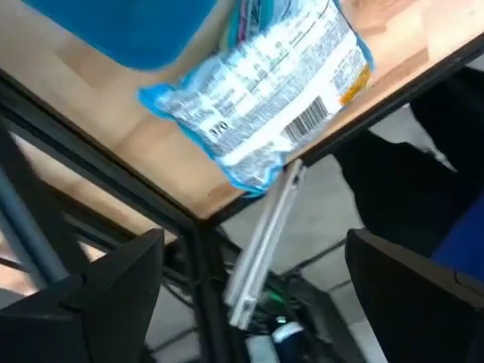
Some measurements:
**Question:** fingers to the blue-and-white food packet how far
[inches] Number only.
**Answer:** 4.1

